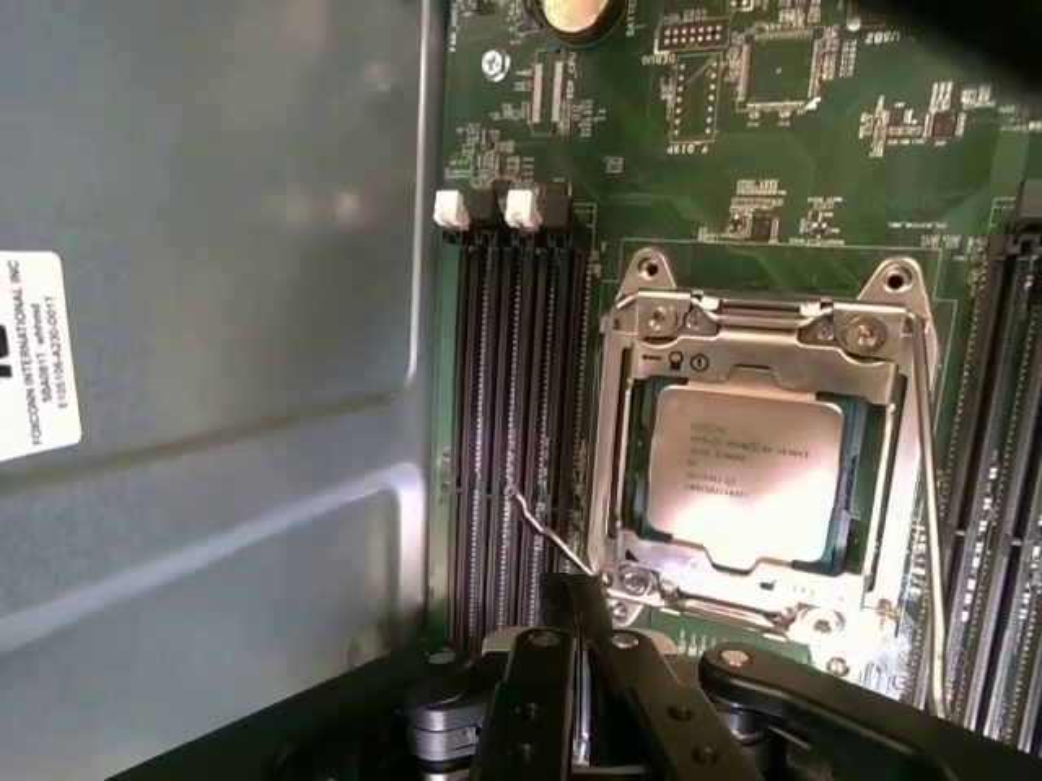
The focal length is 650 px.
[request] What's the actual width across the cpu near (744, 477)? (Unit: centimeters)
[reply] I'd put it at 4.3 cm.
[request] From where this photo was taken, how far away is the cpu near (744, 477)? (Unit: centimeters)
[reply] The cpu near (744, 477) sits about 15.3 cm away.
